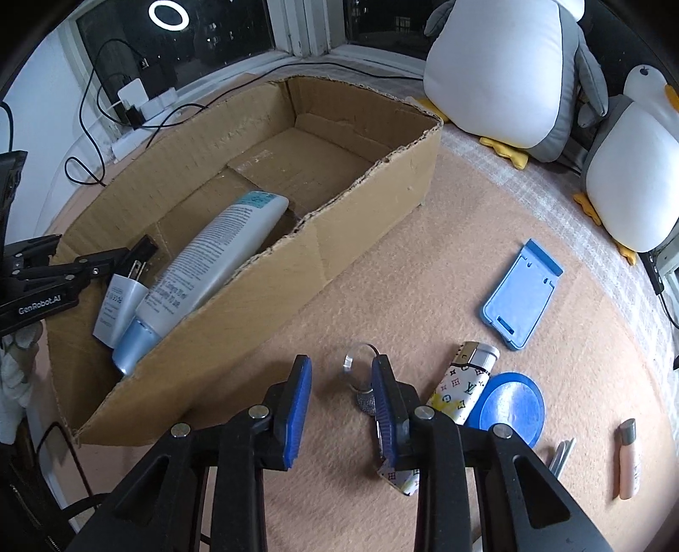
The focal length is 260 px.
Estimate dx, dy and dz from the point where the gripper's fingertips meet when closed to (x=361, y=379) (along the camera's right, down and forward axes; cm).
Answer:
(0.9, 0.6, -0.3)

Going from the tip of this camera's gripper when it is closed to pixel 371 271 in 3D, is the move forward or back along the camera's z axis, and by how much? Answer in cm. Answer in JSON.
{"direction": "forward", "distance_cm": 2.1}

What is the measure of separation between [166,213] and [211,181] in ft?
0.160

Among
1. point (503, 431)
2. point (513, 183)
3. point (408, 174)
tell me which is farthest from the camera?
point (513, 183)

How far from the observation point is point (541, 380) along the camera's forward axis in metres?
0.115

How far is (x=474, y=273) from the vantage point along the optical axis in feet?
0.480

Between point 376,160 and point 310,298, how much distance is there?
11.9cm

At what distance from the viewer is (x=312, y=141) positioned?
0.662 feet

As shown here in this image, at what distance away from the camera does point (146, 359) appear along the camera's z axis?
0.068 meters

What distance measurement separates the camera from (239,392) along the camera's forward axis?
12.6 cm

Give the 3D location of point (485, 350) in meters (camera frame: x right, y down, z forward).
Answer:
(0.070, 0.027, 0.111)

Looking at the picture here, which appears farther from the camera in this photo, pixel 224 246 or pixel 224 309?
pixel 224 246

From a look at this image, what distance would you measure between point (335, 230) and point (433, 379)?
0.286 feet

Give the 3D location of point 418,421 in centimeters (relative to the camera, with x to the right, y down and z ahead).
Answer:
(2.4, 4.0, 7.3)

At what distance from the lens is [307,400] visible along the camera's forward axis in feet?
0.333

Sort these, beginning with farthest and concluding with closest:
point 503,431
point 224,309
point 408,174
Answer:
point 408,174 > point 224,309 > point 503,431

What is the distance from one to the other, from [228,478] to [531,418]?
0.443 feet

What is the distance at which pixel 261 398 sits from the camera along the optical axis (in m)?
0.124

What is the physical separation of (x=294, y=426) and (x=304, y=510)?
71 mm

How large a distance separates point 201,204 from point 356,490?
223 mm

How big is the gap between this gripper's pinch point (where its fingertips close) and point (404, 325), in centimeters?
3.9

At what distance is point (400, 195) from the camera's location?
5.02 inches

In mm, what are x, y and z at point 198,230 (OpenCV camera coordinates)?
(-106, -47, 170)

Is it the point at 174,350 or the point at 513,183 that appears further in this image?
the point at 513,183

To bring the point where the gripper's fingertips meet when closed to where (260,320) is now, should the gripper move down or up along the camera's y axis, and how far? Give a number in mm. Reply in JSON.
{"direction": "up", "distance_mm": 25}

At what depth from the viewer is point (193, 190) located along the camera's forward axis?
19.1 cm

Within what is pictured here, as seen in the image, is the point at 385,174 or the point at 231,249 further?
the point at 231,249
